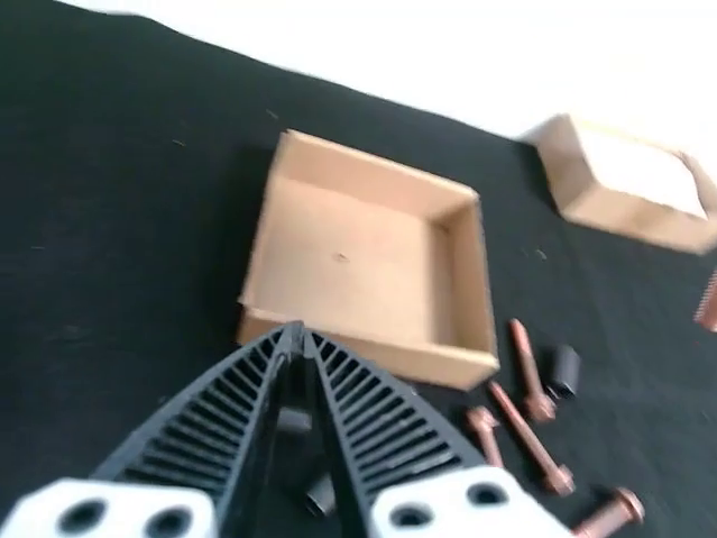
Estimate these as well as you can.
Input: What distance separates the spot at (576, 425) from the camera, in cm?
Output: 35.3 centimeters.
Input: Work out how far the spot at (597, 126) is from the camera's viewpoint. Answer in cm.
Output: Close to 52.9 centimeters.
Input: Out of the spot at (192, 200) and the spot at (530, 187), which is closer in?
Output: That's the spot at (192, 200).
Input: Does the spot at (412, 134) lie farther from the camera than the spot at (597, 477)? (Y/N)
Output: Y
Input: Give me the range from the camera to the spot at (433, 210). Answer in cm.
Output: Depth: 40.6 centimeters.
